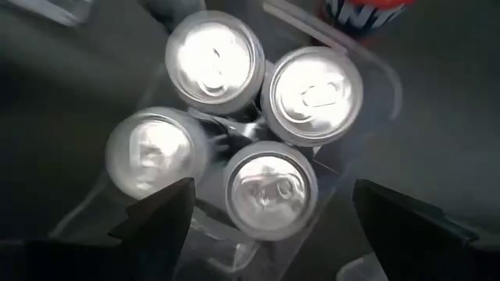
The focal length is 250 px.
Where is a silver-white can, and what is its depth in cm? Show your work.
Pixel: (311, 98)
Opposite edges: (261, 96), (362, 96)
Apparent span = 362 − 261 = 101 px
Real span ≈ 6.1 cm
Depth = focal length × real span / apparent span = 250 × 6.1 / 101 = 15.1 cm
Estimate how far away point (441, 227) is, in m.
0.064
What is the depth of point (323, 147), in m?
0.280
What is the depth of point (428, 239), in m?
0.067
